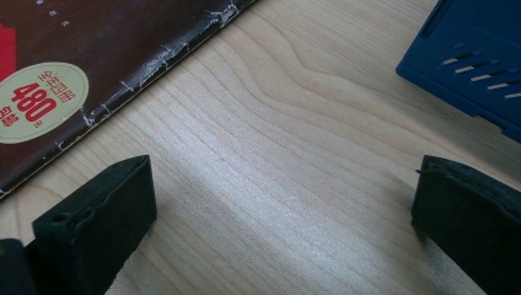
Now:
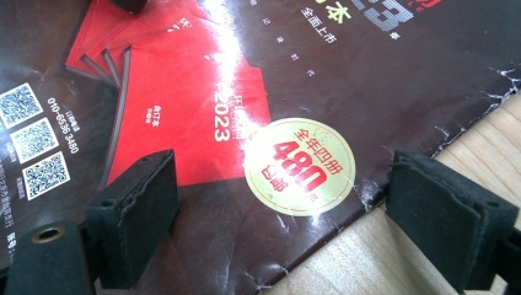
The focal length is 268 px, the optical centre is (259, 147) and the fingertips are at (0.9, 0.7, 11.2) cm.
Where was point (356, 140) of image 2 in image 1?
[94, 70]
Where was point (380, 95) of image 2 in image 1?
[123, 30]
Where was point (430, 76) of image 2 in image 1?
[172, 7]
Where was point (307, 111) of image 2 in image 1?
[55, 55]
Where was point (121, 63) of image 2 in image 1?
out of view
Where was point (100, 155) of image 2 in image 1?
out of view
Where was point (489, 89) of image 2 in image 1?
[211, 7]
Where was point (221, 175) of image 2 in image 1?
out of view
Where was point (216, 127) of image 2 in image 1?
out of view
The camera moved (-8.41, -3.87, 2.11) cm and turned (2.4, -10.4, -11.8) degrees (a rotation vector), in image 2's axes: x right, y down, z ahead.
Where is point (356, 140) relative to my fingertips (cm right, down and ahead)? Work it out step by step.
In image 1: (94, 70)
Lens distortion: small
Without the rotation = (94, 70) rotated by (-2.4, 10.4, 11.8) degrees = (172, 63)
Shift in x = 172 - 356 = -184 px
Pixels from centre = 172 - 259 = -87 px
Depth = (focal length × move right - pixels from centre × move ahead) / shift = (268 × (-8.41) - (-87) × 2.11) / (-184) = (-2253.88 - (-183.57)) / (-184) = -2070.31 / (-184) = 11.3 cm
Right of the camera = (x - centre x) × depth / focal length = (356 - 259) × 11.3 / 268 = 4.1 cm
Down from the camera = (y - centre y) × depth / focal length = (140 - 147) × 11.3 / 268 = -0.3 cm
Offset = (right, down, depth) - fingertips = (4.1, -0.3, 11.3) - (0.9, 0.7, 11.2) = (3.2, -1.0, 0.1) cm
Would closing now pinch that exact spot? maybe
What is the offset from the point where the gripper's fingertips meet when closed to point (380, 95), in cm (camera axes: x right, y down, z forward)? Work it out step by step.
In image 1: (123, 30)
Lens distortion: small
Without the rotation = (123, 30) rotated by (-2.4, 10.4, 11.8) degrees = (204, 31)
Shift in x = 204 - 380 = -176 px
Pixels from centre = 204 - 259 = -55 px
Depth = (focal length × move right - pixels from centre × move ahead) / shift = (268 × (-8.41) - (-55) × 2.11) / (-176) = (-2253.88 - (-116.05)) / (-176) = -2137.83 / (-176) = 12.1 cm
Right of the camera = (x - centre x) × depth / focal length = (380 - 259) × 12.1 / 268 = 5.5 cm
Down from the camera = (y - centre y) × depth / focal length = (95 - 147) × 12.1 / 268 = -2.3 cm
Offset = (right, down, depth) - fingertips = (5.5, -2.3, 12.1) - (0.9, 0.7, 11.2) = (4.6, -3.0, 0.9) cm
Would closing now pinch that exact spot? no
